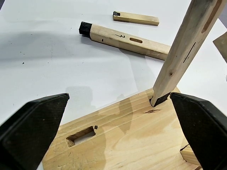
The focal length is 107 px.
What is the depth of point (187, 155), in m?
0.148
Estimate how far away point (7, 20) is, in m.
0.249
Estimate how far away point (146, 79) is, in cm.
23.5
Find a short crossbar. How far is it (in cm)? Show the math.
Position in the image: (136, 18)
Edges: (112, 15), (158, 21)
Span in the image = √((158 − 112)² + (21 − 15)²) = 46 px
True span ≈ 13.5 cm
Depth = focal length × true span / span in the image = 107 × 13.5 / 46 = 31.4 cm
